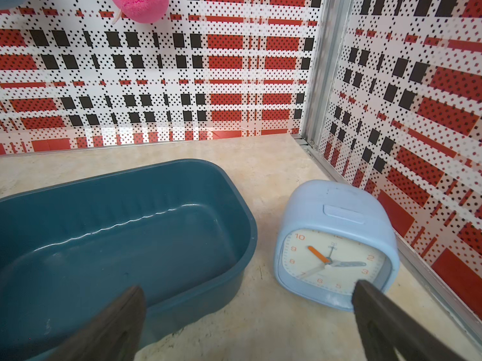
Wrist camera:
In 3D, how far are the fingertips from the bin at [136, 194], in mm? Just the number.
202
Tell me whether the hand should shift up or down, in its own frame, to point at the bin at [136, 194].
down
